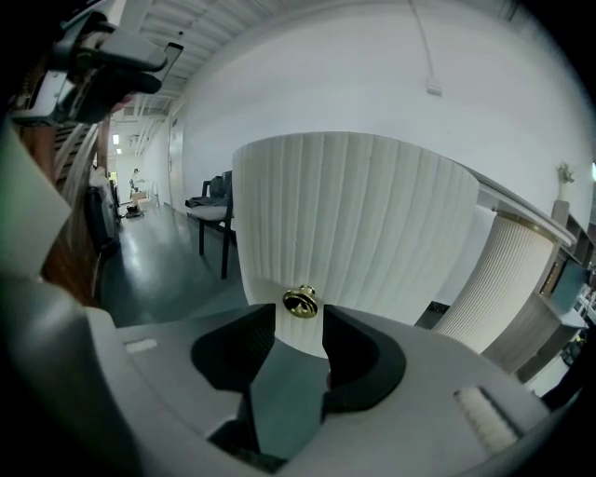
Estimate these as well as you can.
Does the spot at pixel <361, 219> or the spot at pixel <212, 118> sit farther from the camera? spot at pixel <212, 118>
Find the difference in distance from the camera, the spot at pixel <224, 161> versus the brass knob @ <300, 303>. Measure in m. 1.089
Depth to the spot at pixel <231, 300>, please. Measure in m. 0.712
